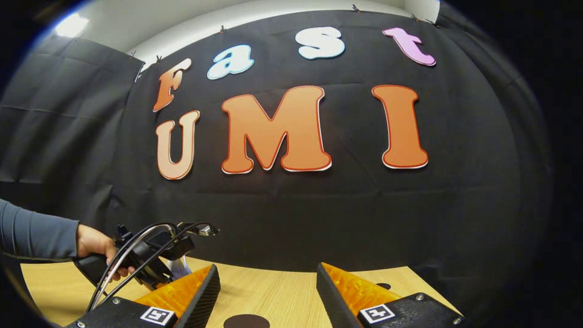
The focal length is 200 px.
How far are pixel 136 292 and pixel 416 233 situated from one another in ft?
2.70

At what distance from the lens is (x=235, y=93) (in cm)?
68.3

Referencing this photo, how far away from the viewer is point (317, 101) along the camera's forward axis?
587 millimetres

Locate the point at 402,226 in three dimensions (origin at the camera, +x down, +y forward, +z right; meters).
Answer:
(0.198, 0.491, 0.344)

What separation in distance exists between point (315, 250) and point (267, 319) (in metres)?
0.31

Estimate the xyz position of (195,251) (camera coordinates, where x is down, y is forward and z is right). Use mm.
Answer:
(404, 647, -387)

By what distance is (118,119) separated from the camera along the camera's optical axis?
2.642 feet

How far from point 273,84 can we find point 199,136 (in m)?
0.36

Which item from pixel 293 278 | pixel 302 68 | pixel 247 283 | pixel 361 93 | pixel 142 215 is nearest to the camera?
pixel 247 283

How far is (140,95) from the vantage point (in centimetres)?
86.4

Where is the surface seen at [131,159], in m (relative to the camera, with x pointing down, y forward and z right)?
(-0.056, 0.783, -0.854)

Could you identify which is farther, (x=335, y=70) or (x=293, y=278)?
(x=335, y=70)

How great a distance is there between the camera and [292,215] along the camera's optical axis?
57.6 cm

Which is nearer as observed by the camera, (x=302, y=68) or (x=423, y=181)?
(x=423, y=181)

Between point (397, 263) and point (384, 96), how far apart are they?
600mm

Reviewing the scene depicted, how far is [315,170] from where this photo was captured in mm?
567

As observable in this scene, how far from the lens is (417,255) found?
1.519ft

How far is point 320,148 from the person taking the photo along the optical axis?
56.7 centimetres

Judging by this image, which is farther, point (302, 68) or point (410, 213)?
point (302, 68)

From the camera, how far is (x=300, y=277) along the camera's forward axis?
49.5cm

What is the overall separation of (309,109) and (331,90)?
11.0 cm

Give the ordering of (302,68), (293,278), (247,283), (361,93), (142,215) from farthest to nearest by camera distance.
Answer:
(142,215), (302,68), (361,93), (293,278), (247,283)

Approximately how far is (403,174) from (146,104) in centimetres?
129.5
